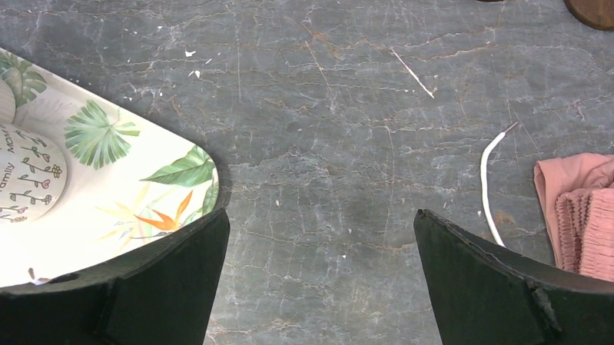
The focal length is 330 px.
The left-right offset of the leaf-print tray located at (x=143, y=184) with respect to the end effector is 17.0 centimeters left.
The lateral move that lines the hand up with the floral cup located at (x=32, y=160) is 23.9 centimeters left.
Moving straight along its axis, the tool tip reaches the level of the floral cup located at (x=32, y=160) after 10.2 centimeters.
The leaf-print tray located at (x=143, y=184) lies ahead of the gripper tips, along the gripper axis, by 11.2 centimeters.
